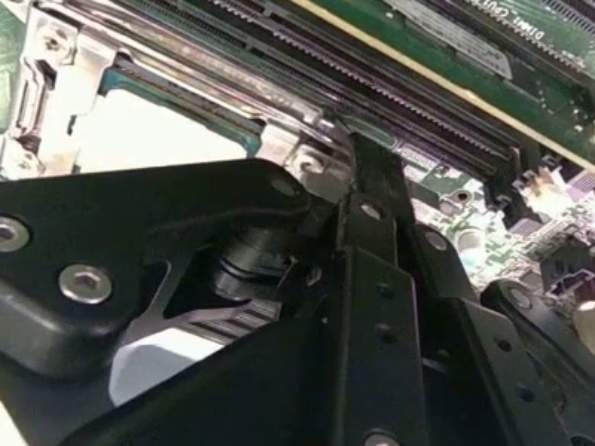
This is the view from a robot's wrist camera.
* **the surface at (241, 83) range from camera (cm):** 14.9
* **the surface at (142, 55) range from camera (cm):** 14.3
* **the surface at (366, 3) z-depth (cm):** 10.6
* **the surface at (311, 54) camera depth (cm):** 13.8
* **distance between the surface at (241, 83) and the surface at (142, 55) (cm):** 2.5
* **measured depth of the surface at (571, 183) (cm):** 13.5
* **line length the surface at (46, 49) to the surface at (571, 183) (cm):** 13.0
